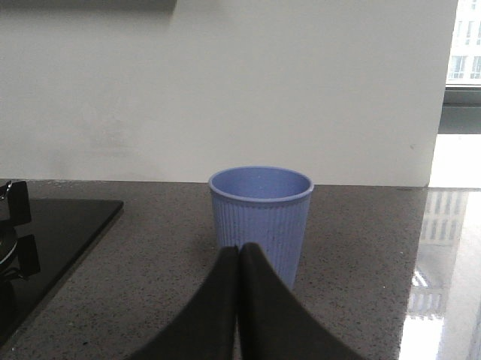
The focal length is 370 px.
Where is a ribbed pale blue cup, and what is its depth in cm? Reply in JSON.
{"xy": [259, 202], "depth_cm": 25.2}
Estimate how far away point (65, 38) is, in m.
0.54
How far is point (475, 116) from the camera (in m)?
0.90
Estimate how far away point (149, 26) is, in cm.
53.3
